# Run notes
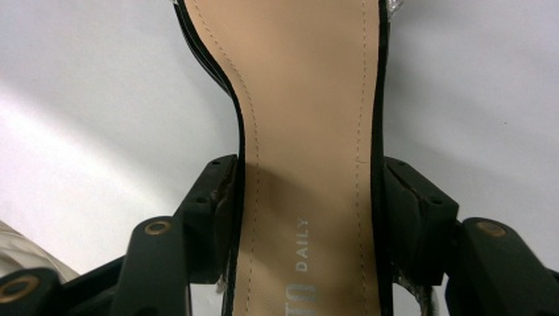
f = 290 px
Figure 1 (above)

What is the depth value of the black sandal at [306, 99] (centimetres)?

About 8.7 cm

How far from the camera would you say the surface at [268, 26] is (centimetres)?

About 8.9 cm

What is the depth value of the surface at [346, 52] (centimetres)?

About 8.7 cm

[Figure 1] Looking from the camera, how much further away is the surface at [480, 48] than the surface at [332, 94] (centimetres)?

About 3.8 cm

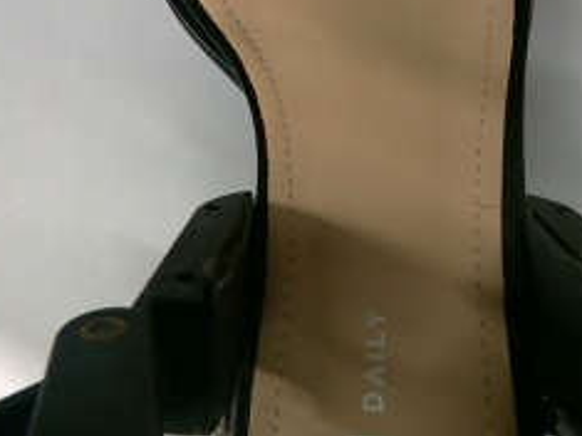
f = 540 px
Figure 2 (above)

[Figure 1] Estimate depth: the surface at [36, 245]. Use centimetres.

About 16.7 cm

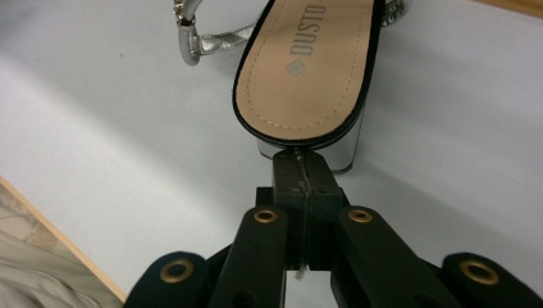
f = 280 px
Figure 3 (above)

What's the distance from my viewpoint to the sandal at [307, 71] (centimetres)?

About 10.9 cm

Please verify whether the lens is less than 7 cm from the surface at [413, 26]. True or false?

False

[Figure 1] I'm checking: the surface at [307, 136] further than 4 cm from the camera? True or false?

True

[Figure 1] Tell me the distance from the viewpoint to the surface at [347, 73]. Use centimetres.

About 8.7 cm

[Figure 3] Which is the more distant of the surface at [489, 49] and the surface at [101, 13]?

The surface at [101, 13]

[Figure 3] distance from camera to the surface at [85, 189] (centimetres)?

About 18.3 cm

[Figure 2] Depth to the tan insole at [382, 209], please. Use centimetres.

About 8.5 cm

